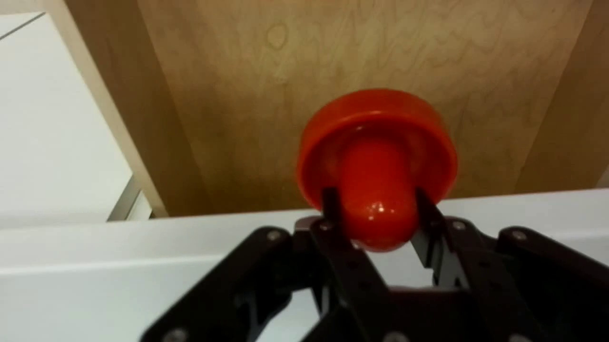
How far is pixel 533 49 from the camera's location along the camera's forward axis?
1.020 ft

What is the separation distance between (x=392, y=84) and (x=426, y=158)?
182 mm

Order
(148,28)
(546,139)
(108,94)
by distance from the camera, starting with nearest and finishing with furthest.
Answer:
1. (108,94)
2. (148,28)
3. (546,139)

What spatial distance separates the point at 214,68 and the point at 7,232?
20.2 cm

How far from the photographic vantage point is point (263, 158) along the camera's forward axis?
390 millimetres

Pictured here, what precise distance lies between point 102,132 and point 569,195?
1.416ft

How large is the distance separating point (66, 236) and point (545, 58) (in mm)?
420

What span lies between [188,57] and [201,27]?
0.030 meters

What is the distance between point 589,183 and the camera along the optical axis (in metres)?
0.300

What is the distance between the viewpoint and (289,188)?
1.382ft

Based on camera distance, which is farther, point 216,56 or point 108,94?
point 216,56

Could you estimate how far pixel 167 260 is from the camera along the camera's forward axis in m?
0.232

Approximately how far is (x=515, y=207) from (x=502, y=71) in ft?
0.490

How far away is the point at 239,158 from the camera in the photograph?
39.0cm

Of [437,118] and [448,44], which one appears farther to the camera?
[448,44]

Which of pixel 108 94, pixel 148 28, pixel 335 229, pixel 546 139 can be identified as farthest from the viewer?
pixel 546 139

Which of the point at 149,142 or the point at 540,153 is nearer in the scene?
the point at 149,142

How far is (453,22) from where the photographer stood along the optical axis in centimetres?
29.4

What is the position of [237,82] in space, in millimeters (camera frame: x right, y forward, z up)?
(-65, 325, 83)

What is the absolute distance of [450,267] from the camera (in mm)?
106

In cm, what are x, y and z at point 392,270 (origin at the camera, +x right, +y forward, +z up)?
(6.1, 24.7, -7.0)

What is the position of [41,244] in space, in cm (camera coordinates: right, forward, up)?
(-18.7, 24.6, -5.1)

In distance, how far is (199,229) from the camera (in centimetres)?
24.5
